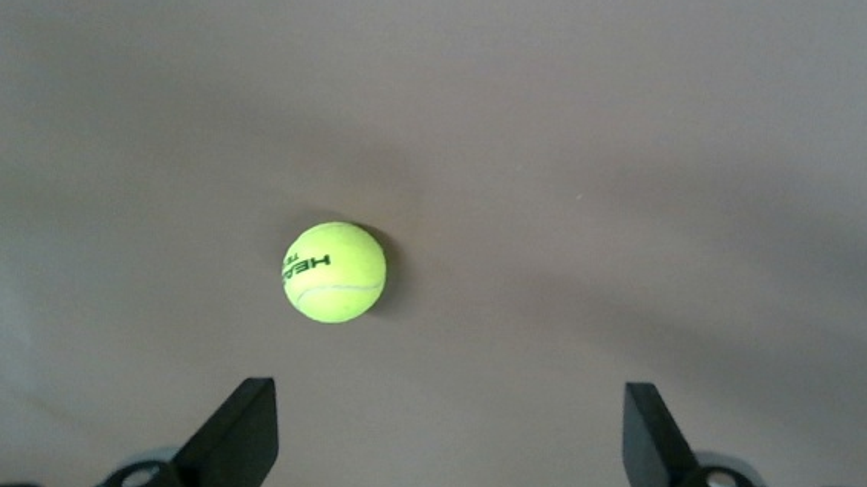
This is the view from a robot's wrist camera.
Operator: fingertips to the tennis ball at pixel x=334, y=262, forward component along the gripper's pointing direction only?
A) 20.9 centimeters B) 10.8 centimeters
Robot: A
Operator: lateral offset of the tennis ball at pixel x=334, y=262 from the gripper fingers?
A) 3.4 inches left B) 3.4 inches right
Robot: A
